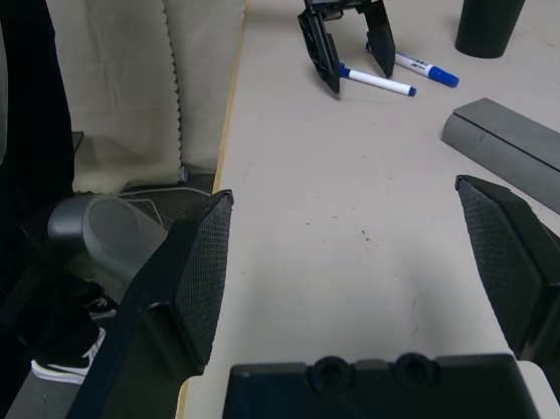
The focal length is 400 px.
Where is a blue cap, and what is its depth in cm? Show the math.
Position in the image: (436, 74)
Opposite edges: (430, 71), (457, 85)
Size in the image = √((457 - 430)² + (85 - 71)²) = 30 px
Physical size ≈ 3.3 cm
Distance from the camera = focal length · physical size / size in the image = 400 · 3.3 / 30 = 44.0 cm
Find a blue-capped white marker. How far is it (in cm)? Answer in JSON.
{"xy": [407, 61], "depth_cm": 43.9}
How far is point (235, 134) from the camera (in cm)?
31.4
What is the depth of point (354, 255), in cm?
22.2
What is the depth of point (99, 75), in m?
1.158
